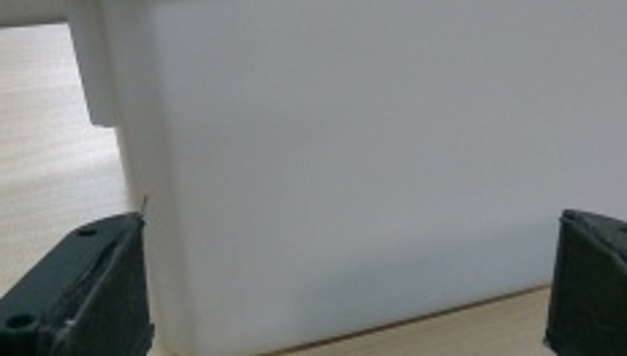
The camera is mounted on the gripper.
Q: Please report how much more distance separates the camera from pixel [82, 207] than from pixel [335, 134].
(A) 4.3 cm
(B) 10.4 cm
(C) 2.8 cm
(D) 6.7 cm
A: B
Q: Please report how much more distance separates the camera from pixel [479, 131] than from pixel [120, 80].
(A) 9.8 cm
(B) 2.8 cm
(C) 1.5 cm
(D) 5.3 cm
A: B
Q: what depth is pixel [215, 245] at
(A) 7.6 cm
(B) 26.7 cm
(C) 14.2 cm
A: C
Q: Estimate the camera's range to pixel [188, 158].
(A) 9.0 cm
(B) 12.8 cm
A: B
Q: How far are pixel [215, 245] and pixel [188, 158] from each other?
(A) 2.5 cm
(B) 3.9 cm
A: A
